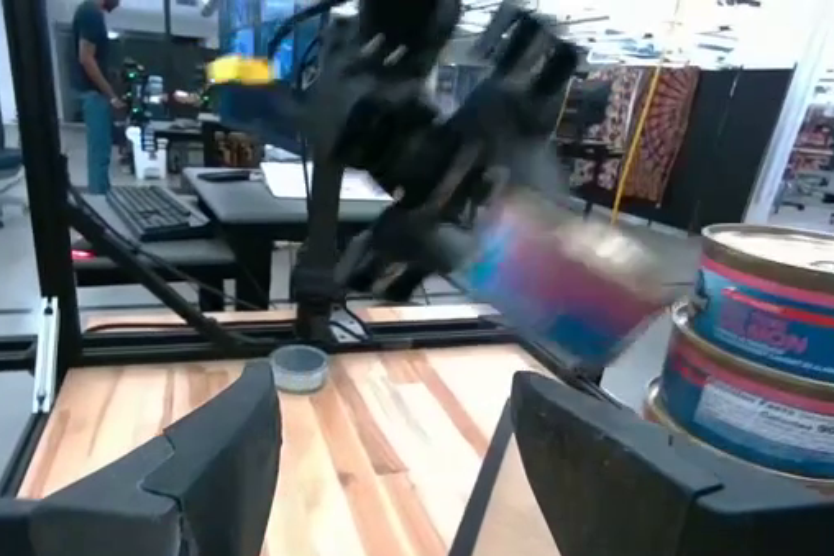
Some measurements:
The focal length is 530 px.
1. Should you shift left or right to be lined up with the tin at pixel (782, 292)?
Right
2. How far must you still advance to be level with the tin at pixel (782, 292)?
About 88 mm
